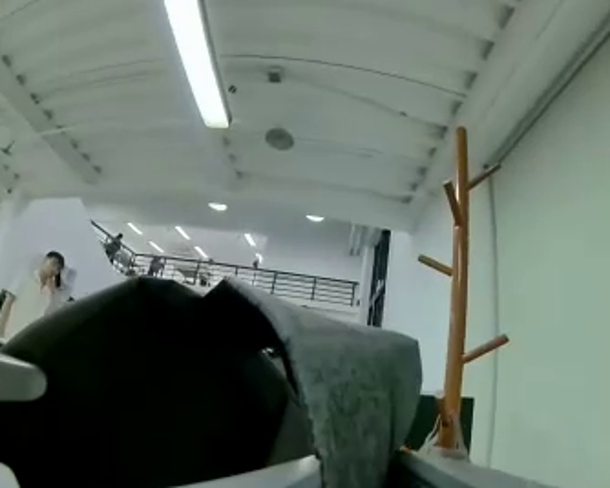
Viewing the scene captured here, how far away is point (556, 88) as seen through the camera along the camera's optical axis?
40.95 inches

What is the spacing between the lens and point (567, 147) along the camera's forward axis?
938 mm

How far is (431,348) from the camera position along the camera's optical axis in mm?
1632

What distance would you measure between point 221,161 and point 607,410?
10.404 feet

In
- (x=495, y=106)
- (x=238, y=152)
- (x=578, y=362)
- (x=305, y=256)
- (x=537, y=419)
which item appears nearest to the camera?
(x=578, y=362)

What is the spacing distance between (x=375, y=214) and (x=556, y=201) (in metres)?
1.945

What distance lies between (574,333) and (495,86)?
4.694 ft

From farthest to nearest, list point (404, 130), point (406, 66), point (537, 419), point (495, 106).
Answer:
point (404, 130)
point (406, 66)
point (495, 106)
point (537, 419)

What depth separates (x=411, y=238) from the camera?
282.8 cm

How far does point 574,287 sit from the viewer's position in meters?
0.749

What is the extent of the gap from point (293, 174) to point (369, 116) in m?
1.055

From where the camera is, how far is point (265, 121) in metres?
2.332

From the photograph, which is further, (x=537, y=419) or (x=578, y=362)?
(x=537, y=419)

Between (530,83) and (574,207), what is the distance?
30.72 inches

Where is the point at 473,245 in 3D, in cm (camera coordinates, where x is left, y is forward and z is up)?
(-99.4, 146.4, 3.0)

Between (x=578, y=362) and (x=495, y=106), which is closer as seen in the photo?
(x=578, y=362)

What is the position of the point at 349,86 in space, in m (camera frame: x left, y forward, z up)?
(-0.256, 1.868, 1.090)

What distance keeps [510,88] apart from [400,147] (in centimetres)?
105.5

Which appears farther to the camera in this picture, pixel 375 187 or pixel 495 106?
pixel 375 187

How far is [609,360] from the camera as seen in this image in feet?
1.618

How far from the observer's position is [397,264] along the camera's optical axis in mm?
3327

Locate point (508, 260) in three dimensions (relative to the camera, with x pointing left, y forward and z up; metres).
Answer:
(-1.111, 1.269, -0.039)

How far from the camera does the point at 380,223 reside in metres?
2.858
